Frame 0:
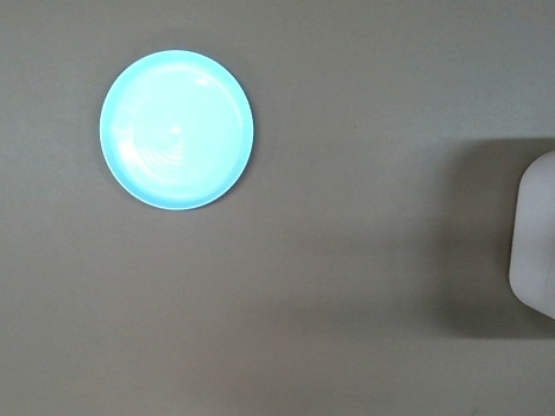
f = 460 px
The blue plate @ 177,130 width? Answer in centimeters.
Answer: Approx. 18.8 cm
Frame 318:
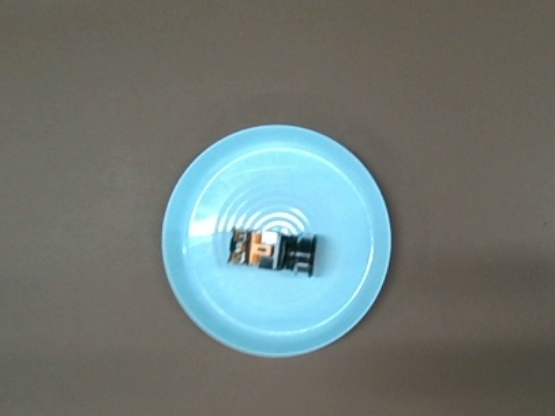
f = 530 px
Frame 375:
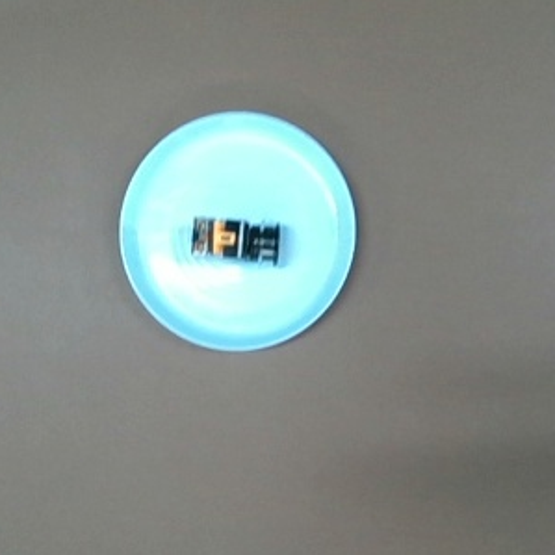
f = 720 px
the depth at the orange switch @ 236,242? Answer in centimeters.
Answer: Approx. 54.5 cm
